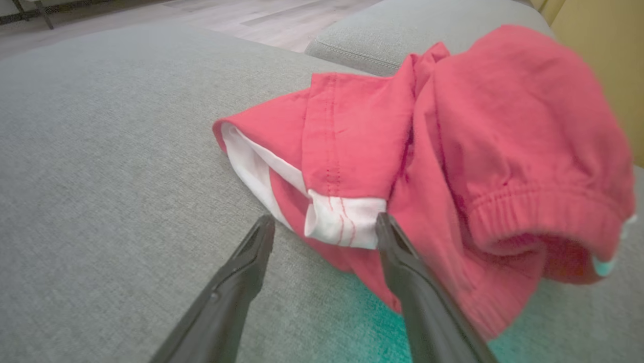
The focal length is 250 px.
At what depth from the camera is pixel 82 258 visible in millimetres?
115

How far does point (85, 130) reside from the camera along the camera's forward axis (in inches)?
7.07

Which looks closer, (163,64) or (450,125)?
(450,125)

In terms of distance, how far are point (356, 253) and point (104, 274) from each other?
0.116 metres

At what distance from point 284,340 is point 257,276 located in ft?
0.115

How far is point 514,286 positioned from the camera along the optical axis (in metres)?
0.096

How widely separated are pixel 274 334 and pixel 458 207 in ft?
0.306

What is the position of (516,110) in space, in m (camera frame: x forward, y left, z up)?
(0.103, -0.080, 0.029)

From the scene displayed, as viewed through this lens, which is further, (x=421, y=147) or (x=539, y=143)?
(x=421, y=147)

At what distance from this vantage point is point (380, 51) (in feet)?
1.552

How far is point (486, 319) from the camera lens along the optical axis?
0.291 ft

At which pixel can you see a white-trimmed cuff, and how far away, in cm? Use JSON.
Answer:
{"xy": [346, 222], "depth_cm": 10.5}

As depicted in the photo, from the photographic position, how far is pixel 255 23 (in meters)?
1.658

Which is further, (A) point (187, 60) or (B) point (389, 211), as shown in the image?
(A) point (187, 60)

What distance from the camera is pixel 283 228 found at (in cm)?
13.0

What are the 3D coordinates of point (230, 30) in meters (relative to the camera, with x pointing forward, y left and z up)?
(1.527, 0.537, 0.882)

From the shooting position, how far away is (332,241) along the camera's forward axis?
0.335ft

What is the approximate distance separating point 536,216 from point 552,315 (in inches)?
2.60
